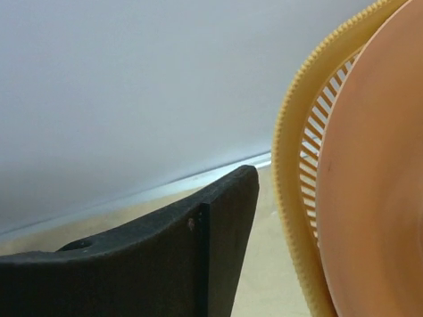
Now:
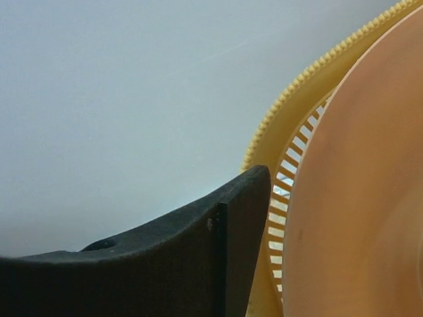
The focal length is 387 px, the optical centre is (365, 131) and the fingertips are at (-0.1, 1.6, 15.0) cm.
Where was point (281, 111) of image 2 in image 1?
[310, 71]
